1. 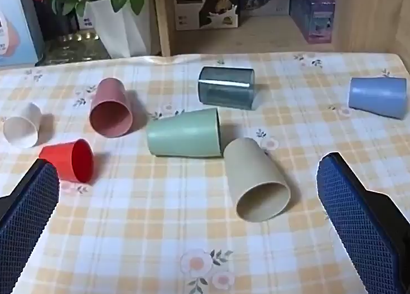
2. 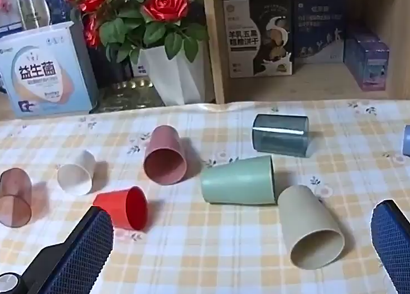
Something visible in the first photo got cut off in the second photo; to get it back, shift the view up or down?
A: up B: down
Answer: B
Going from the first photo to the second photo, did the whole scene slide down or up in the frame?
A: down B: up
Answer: A
